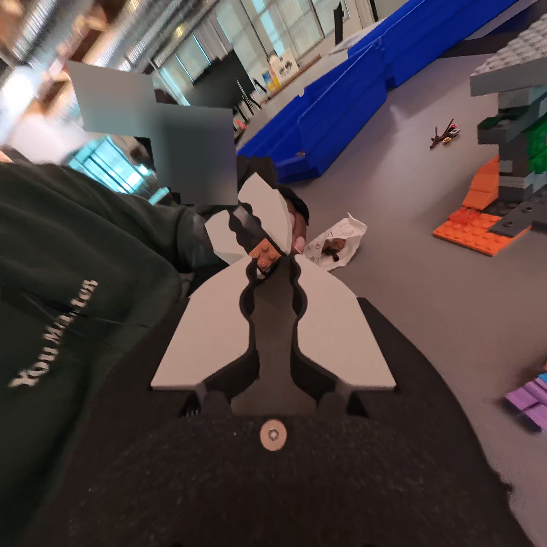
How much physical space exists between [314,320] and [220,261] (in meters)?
0.317

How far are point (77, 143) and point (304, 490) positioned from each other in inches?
244.66

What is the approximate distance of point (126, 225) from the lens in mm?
355

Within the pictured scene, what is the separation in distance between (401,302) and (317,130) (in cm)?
34.2

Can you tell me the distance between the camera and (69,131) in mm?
4224

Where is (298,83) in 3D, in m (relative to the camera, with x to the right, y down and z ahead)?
(0.142, -1.081, 1.303)

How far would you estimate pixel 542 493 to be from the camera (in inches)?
3.59

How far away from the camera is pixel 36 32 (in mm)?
2535

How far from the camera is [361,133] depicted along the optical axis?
0.455 meters

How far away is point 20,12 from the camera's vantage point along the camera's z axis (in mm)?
2598

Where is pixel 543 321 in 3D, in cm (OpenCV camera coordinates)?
(14.6, 2.6, 12.4)

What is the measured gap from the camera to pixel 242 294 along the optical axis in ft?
0.316

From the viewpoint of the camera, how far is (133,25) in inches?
148.25

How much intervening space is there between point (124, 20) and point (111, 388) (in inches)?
229.96

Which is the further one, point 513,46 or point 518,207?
point 518,207

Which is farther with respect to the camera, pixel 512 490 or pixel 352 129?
pixel 352 129

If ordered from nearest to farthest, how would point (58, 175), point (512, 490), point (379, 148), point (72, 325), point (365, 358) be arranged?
point (365, 358) → point (512, 490) → point (72, 325) → point (58, 175) → point (379, 148)
